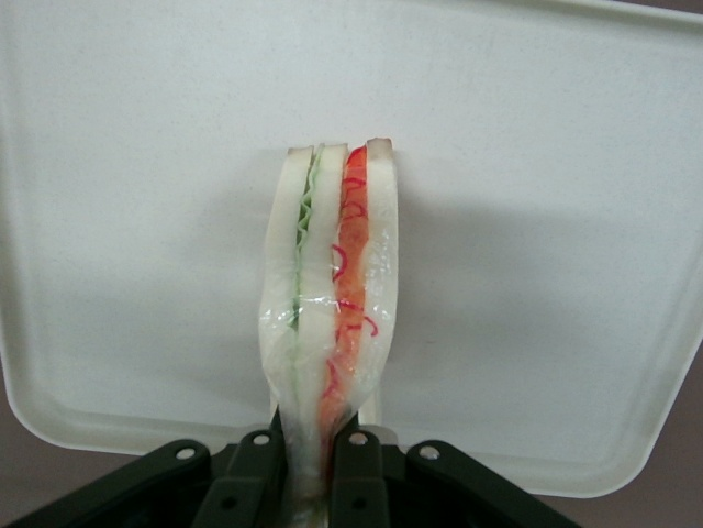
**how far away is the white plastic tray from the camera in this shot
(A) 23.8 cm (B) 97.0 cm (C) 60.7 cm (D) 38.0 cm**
A

